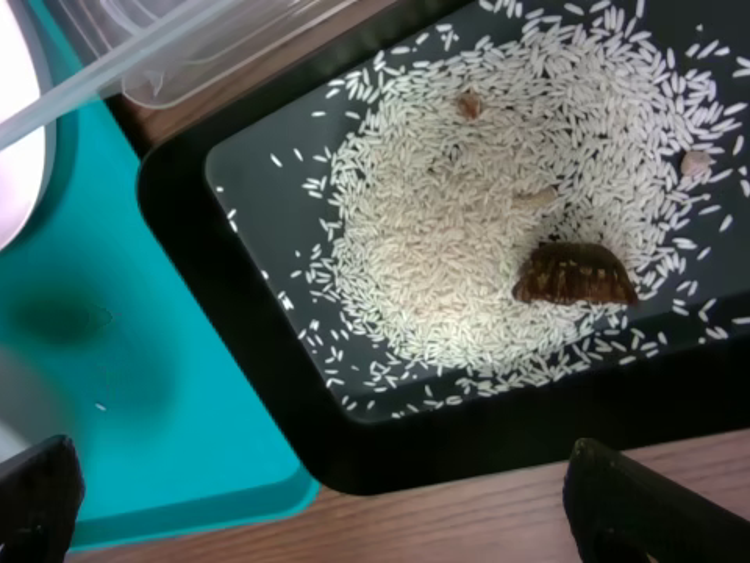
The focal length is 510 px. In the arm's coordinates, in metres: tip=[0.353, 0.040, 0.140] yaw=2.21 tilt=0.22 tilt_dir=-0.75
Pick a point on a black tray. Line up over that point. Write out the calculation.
Black tray: pixel (742, 382)
Spot straight below the gripper: (394, 216)
Error right in the picture ≈ 0.144 m
Error up in the picture ≈ -0.054 m
Picture right, in the arm's axes = (cos(yaw), sin(yaw)) = (cos(2.21), sin(2.21)) = (-0.597, 0.803)
Picture up, in the arm's axes = (-sin(yaw), cos(yaw)) = (-0.803, -0.597)
Move = error right × picture right + error up × picture up = 0.144 × (-0.597, 0.803) + (-0.054) × (-0.803, -0.597) = (-0.043, 0.148) m
Goal = tip + move = (0.353, 0.040) + (-0.043, 0.148) = (0.310, 0.188) m
Distance to move = √((-0.043)² + 0.148²) = 0.154 m
Lined up before moving (within 0.02 m)? 0.154 ≥ 0.02, so no
